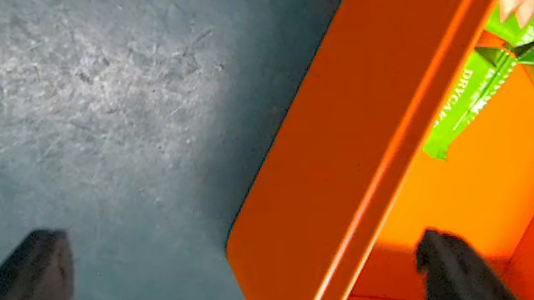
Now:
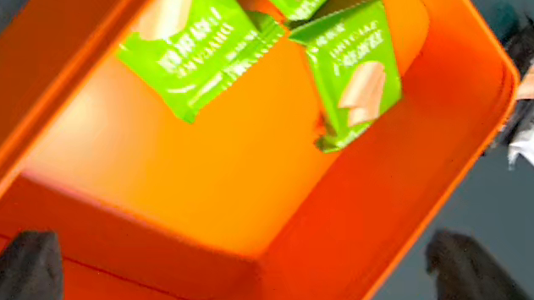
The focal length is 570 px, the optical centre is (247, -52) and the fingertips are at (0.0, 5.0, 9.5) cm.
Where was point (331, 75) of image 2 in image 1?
out of view
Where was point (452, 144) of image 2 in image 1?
out of view
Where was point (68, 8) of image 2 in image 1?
[349, 103]
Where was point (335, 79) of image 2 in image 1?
out of view
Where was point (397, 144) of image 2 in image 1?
out of view
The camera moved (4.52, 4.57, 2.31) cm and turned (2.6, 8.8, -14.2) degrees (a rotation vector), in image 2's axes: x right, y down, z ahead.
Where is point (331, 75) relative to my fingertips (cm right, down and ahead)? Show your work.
In image 1: out of view, so can't triangulate
Depth by eye: about 24.7 cm
Right of the camera: about 3.7 cm
Down from the camera: about 5.2 cm
From the fingertips = (right, down, depth) - fingertips = (3.7, 5.2, 24.7) - (0.0, 5.0, 9.5) = (3.7, 0.2, 15.2) cm
Would closing now pinch that exact spot? no
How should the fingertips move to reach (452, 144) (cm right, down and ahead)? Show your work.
In image 1: out of view, so can't triangulate
Depth by eye: about 25.4 cm
Right of the camera: about 9.2 cm
Down from the camera: about 8.2 cm
From the fingertips = (right, down, depth) - fingertips = (9.2, 8.2, 25.4) - (0.0, 5.0, 9.5) = (9.2, 3.2, 15.9) cm
Would closing now pinch that exact spot? no
